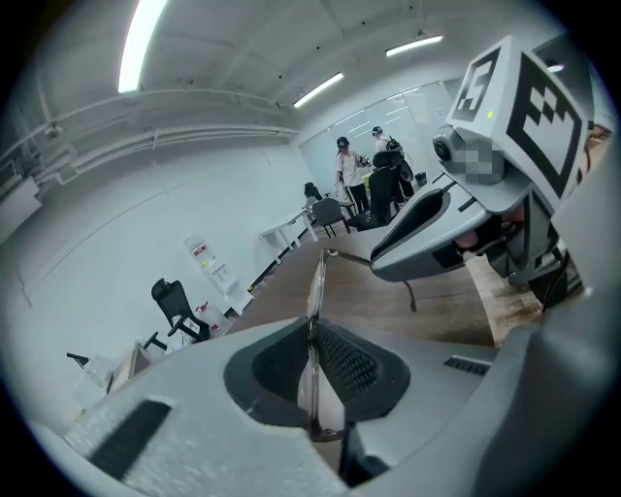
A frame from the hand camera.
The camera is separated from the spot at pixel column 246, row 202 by 2.62 meters.
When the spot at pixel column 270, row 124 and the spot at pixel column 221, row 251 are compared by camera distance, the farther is the spot at pixel column 270, row 124.
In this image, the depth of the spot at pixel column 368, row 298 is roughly 0.38 meters.
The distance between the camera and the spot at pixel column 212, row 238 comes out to 2.02 meters.
